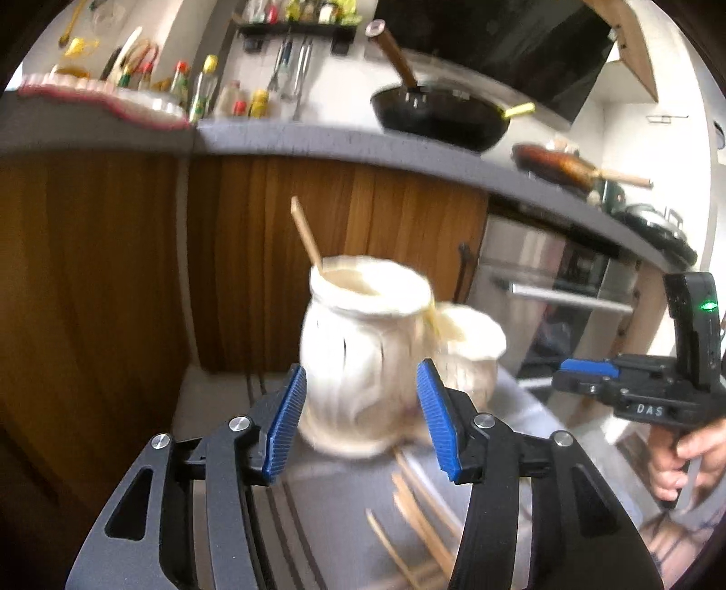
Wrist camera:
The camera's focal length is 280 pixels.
Input: Going by depth from the camera, is the taller jar seen at (363,359) the nearer one relative to the black wok seen at (436,114)?
Output: Yes.
Input: Give me the depth of the grey counter seen at (363,141). Give it in centimeters.
Output: 31.7 centimetres, roughly.
Input: How much is the distance from pixel (167,110) to the grey counter seen at (363,141)? Give it in centimeters.
Output: Best guess: 24.5 centimetres.
Input: in the picture how much farther away pixel (243,103) is than pixel (577,237)
Give it in centimeters.
Output: 13.5 centimetres behind.
Input: Quick one: depth of pixel (361,223)? Give it in centimeters.
Output: About 38.8 centimetres.
